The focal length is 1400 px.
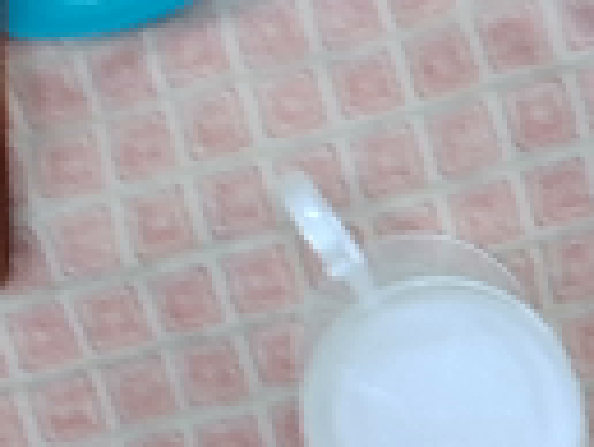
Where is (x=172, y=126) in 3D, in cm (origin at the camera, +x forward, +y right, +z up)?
(39.9, -3.4, 2.7)

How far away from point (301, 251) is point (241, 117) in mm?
41

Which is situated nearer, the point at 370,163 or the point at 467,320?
the point at 467,320

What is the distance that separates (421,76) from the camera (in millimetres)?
396

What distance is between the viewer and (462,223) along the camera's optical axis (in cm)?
39.6

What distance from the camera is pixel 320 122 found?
396 mm

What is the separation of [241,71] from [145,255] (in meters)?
0.058

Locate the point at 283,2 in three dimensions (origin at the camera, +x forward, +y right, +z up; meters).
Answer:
(0.392, -0.004, 0.060)

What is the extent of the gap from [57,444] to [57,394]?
15mm

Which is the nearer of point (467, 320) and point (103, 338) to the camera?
point (467, 320)

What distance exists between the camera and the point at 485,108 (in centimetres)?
39.0

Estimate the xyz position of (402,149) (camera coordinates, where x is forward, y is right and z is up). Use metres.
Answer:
(0.394, 0.030, 0.021)

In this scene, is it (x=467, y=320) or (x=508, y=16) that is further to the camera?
(x=508, y=16)

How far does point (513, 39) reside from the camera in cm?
38.6

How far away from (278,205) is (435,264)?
0.189 ft

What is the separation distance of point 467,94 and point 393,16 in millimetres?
30

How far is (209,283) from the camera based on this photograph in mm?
399

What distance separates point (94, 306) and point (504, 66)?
134mm

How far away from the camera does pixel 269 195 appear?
1.293ft

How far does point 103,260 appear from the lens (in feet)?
1.317

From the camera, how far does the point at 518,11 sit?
0.385 meters
